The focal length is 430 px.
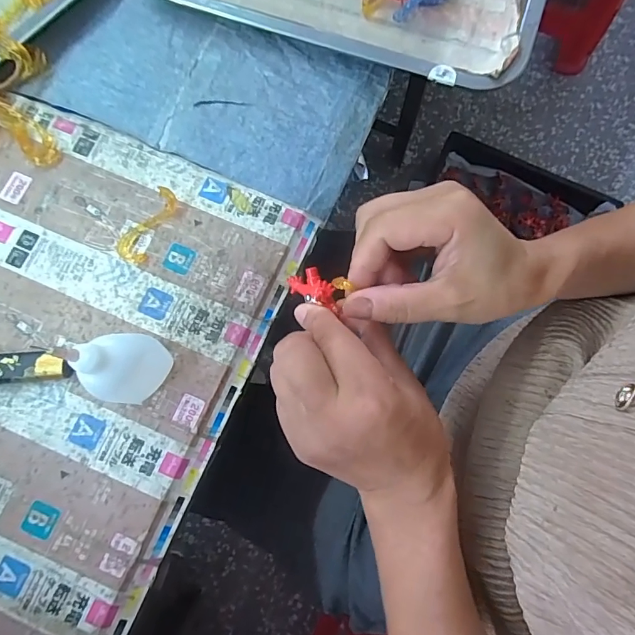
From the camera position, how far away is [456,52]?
13.35 inches

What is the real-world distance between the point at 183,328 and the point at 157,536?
13.8 cm

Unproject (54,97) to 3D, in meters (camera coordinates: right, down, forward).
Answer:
(-0.201, -0.168, 0.340)

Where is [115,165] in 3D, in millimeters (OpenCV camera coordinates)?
(-151, -114, 331)

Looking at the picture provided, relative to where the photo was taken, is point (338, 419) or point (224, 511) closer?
point (338, 419)

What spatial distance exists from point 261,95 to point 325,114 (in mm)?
52

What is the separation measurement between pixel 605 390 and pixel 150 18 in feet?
1.389

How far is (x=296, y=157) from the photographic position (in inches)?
12.93

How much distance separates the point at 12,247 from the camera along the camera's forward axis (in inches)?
12.53

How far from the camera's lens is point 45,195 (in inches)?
12.88

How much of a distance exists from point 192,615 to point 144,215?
886mm

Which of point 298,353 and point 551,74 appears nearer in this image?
point 298,353

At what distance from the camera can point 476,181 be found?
105.4cm

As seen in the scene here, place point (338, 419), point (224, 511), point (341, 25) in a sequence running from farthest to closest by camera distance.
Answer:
point (224, 511) → point (341, 25) → point (338, 419)

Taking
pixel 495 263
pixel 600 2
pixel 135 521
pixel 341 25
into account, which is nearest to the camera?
pixel 495 263

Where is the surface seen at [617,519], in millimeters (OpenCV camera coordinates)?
(130, 87, 181)

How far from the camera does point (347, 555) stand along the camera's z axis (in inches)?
15.30

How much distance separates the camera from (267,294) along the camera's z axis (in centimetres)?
31.3

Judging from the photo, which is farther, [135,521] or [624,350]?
[135,521]

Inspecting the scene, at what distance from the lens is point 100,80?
344 mm

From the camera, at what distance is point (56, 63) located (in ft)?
1.134

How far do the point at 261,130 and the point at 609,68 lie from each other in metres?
1.258

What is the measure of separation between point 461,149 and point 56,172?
0.946 metres
